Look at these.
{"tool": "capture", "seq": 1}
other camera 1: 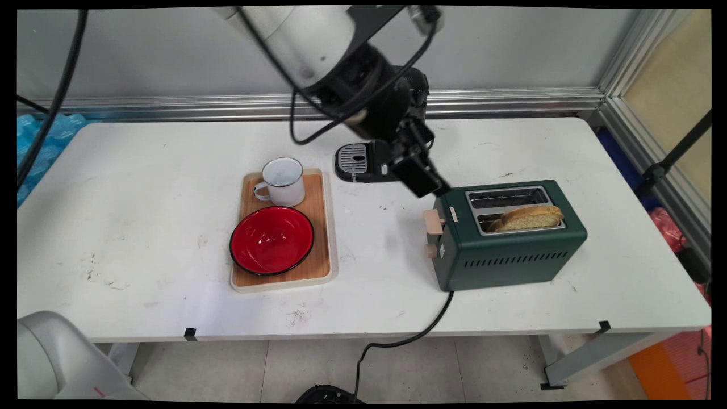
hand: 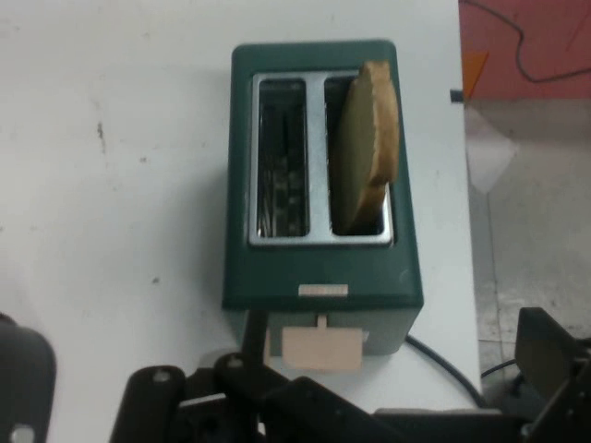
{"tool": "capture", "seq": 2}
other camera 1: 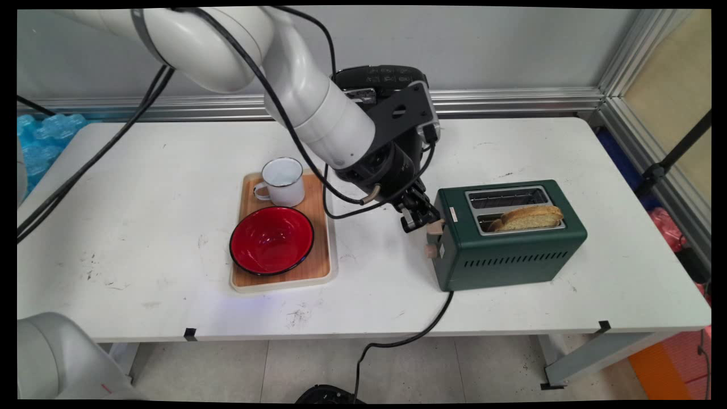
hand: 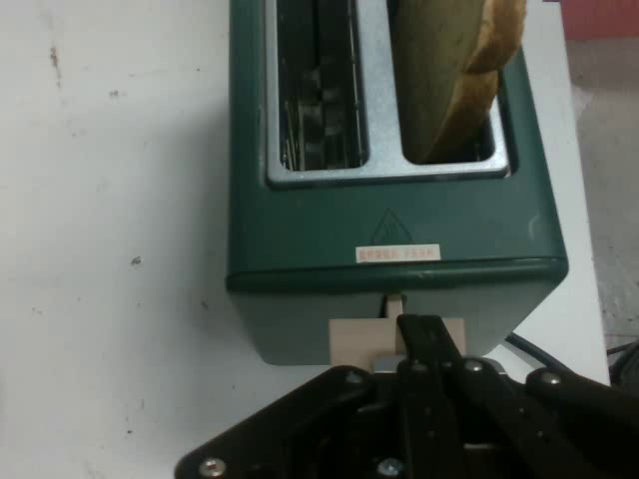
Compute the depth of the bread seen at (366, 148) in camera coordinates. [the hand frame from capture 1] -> The depth of the bread seen at (366, 148) is 35.8 cm.
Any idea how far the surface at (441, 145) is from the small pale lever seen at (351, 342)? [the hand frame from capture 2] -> The Euclidean distance from the surface at (441, 145) to the small pale lever seen at (351, 342) measures 9.8 cm.
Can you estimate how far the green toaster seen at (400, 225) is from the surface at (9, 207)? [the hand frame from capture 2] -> The surface at (9, 207) and the green toaster seen at (400, 225) sit about 30.9 cm from each other.
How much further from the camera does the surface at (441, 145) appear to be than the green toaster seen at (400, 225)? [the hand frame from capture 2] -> Compared with the green toaster seen at (400, 225), the surface at (441, 145) is farther from the lens by 3.5 cm.
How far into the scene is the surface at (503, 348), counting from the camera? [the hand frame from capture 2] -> The z-distance from the camera to the surface at (503, 348) is 37.1 cm.
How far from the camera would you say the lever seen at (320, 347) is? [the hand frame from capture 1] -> The lever seen at (320, 347) has a depth from the camera of 35.4 cm.
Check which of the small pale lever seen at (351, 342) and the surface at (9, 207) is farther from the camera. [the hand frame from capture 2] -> In terms of distance to the camera, between the small pale lever seen at (351, 342) and the surface at (9, 207) the larger belongs to the surface at (9, 207).
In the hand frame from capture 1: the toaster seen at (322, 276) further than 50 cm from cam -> Nope
